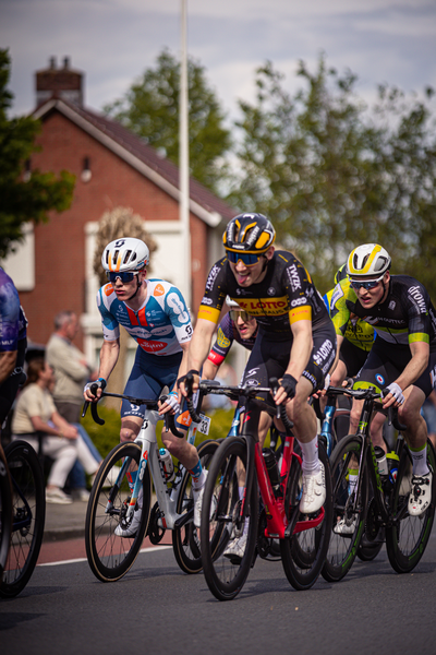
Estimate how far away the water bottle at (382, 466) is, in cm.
1400.0
